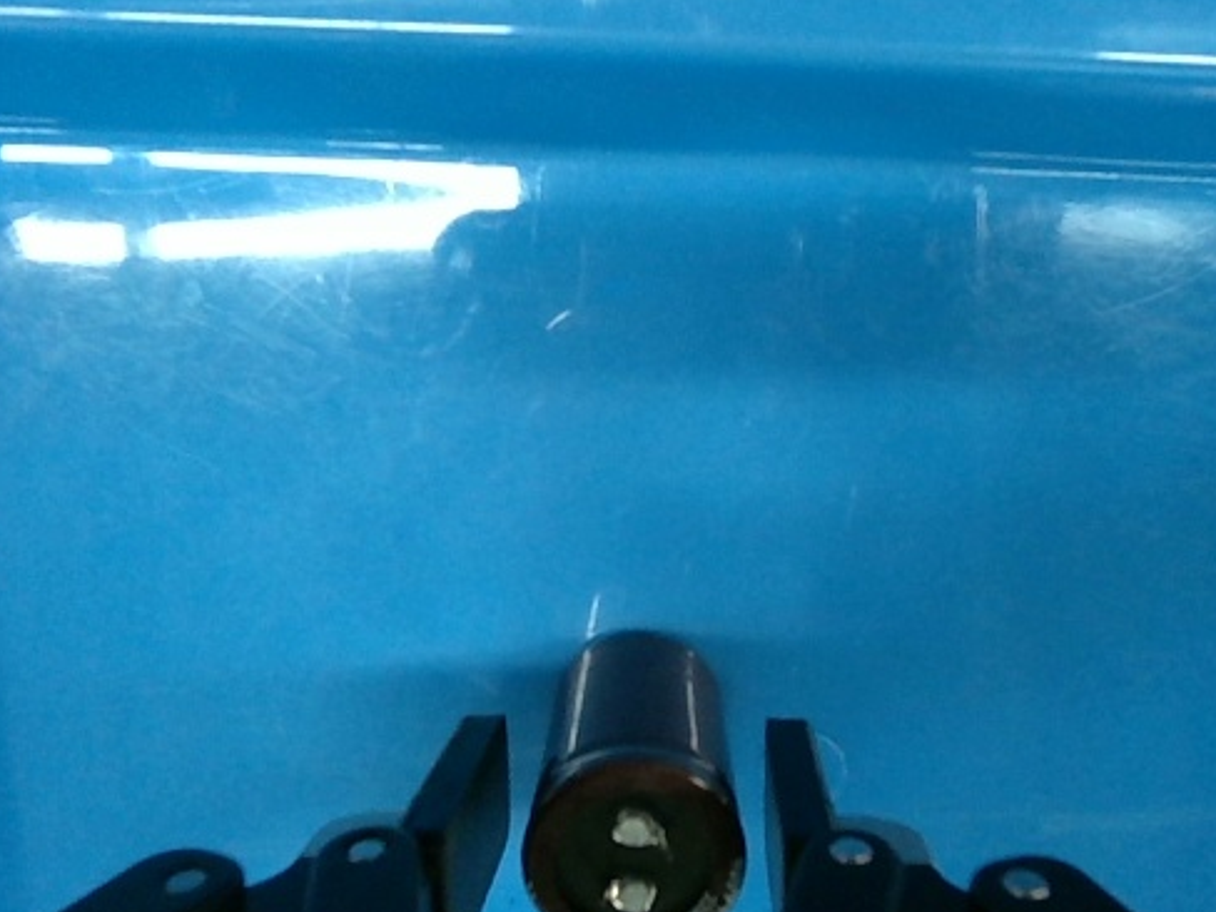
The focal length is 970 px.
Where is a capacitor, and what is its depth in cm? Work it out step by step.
Pixel: (636, 793)
Opposite edges: (545, 771), (738, 820)
Apparent span = sqrt((738 - 545)**2 + (820 - 771)**2) = 199 px
Real span ~ 2.7 cm
Depth = focal length * real span / apparent span = 970 * 2.7 / 199 = 13.2 cm
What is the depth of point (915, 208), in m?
0.16
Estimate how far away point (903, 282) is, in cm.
15.9
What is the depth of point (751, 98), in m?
0.14
